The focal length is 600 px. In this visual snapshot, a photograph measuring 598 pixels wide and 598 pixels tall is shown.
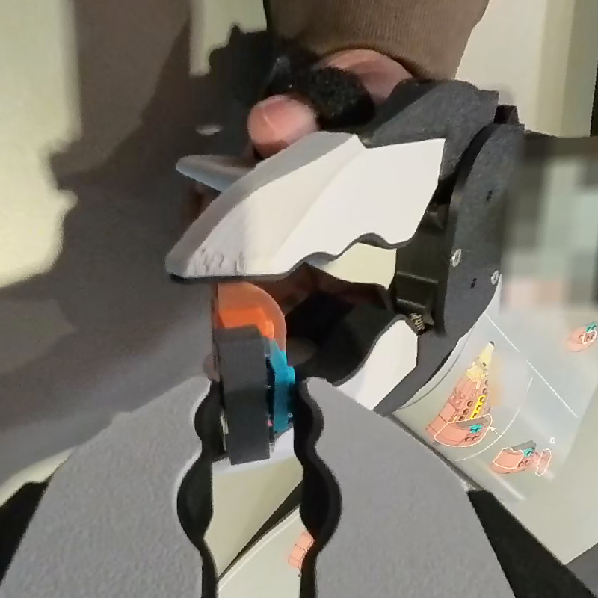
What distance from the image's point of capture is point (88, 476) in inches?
3.55

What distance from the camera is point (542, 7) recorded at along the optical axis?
1.152ft

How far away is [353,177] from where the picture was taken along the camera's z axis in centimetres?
15.5

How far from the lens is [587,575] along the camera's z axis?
1.562ft

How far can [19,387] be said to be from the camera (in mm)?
287

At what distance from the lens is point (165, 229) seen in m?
0.301

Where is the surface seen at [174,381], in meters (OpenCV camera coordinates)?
(-0.068, 0.047, 0.316)

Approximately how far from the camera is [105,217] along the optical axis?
289mm

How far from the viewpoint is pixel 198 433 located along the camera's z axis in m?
0.104

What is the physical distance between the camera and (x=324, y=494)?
0.304ft
